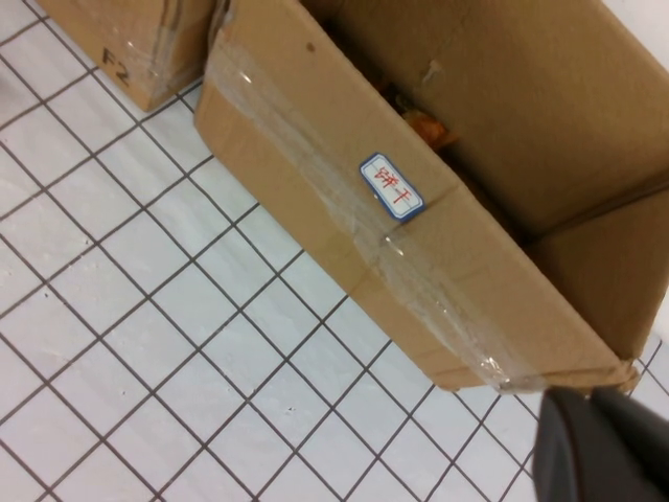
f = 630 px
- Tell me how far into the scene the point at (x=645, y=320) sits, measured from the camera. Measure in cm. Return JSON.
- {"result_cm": 34.0}
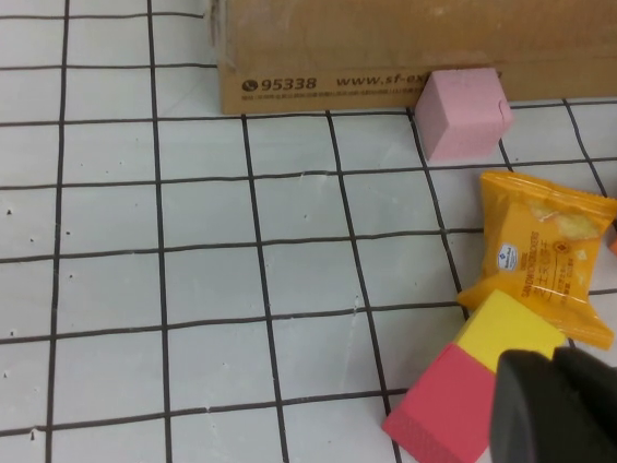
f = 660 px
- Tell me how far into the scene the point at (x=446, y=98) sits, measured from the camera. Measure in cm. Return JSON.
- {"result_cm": 36.4}
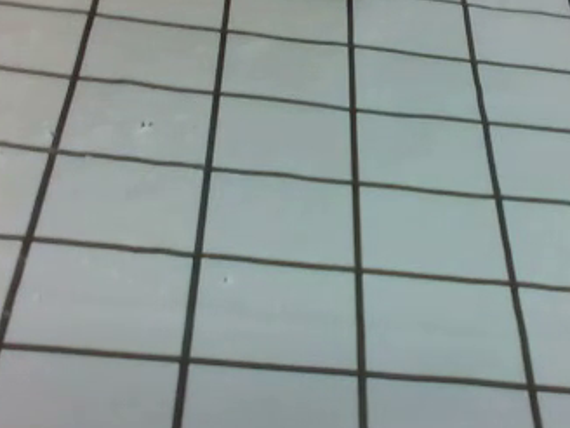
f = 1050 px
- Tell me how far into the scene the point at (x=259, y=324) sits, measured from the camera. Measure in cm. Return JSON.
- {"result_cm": 29.3}
